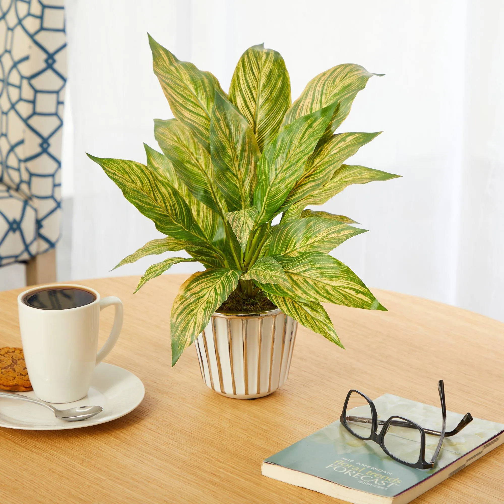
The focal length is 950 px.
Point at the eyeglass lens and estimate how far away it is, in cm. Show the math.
Position in the image: (360, 412)
Opposite edges: (354, 391), (363, 437)
Size in the image = √((363 − 354)² + (437 − 391)²) = 47 px
True size ≈ 4.5 cm
Depth = focal length × true size / size in the image = 950 × 4.5 / 47 = 91.0 cm
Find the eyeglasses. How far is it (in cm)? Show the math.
Position in the image: (396, 430)
Opposite edges: (339, 416), (442, 442)
Size in the image = √((442 − 339)² + (442 − 416)²) = 106 px
True size ≈ 9.8 cm
Depth = focal length × true size / size in the image = 950 × 9.8 / 106 = 87.8 cm
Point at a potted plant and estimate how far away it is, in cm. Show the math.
Position in the image: (242, 207)
Opposite edges: (249, 48), (249, 396)
Size in the image = 396 − 48 = 348 px
True size ≈ 34.2 cm
Depth = focal length × true size / size in the image = 950 × 34.2 / 348 = 93.4 cm
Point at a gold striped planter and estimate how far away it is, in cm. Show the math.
Position in the image: (246, 352)
Opposite edges: (200, 370), (295, 334)
Size in the image = √((295 − 200)² + (370 − 334)²) = 102 px
True size ≈ 10.2 cm
Depth = focal length × true size / size in the image = 950 × 10.2 / 102 = 95.0 cm
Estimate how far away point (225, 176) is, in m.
0.93
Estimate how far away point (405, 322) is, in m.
1.22
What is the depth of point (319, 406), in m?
0.97
